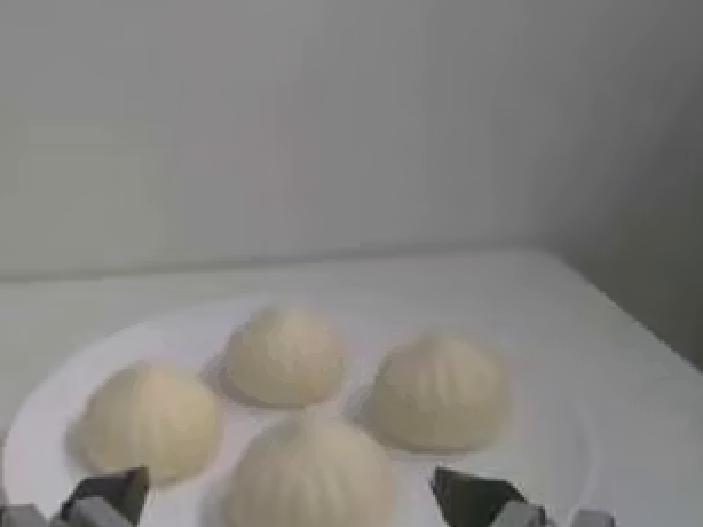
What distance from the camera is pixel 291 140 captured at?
64.5cm

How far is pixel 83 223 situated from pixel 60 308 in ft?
0.252

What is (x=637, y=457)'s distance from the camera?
1.546 feet

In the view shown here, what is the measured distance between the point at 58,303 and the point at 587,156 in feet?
1.580

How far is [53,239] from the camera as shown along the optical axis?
0.636 m

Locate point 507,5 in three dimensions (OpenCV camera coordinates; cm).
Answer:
(12.3, -20.7, 63.8)

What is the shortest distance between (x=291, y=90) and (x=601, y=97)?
266mm

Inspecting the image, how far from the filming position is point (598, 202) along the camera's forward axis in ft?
2.347

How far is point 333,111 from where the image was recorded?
25.26 inches

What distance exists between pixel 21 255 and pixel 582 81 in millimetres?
508

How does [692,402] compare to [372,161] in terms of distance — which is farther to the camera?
[372,161]

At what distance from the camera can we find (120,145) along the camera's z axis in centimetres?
61.9

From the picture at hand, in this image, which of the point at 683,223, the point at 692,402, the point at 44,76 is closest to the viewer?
the point at 692,402

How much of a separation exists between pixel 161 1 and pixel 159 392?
0.344 metres

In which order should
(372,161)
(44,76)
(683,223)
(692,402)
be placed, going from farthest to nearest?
(683,223)
(372,161)
(44,76)
(692,402)

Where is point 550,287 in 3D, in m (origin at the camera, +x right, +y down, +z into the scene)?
(0.177, 0.023, 0.704)

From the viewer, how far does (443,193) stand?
0.685 metres

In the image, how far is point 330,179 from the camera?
66.2 cm

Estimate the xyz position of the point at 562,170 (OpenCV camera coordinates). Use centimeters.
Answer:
(18.3, -8.1, 69.8)

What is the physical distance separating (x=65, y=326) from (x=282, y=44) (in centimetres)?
29.0

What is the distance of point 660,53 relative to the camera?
675 mm

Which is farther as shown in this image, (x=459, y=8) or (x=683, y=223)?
(x=683, y=223)

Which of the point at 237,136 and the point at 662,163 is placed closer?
the point at 237,136
